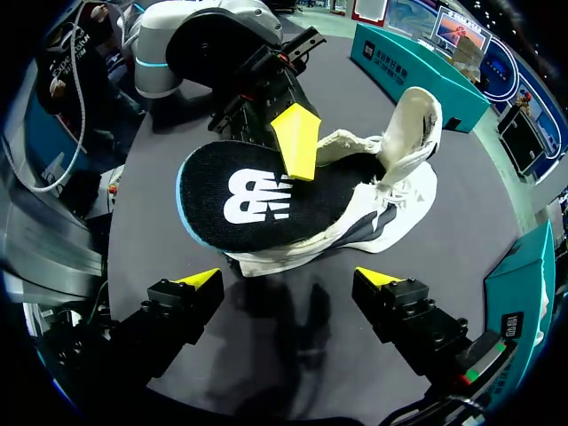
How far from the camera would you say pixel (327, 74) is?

0.391 metres

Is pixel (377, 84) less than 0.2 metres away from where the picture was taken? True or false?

false

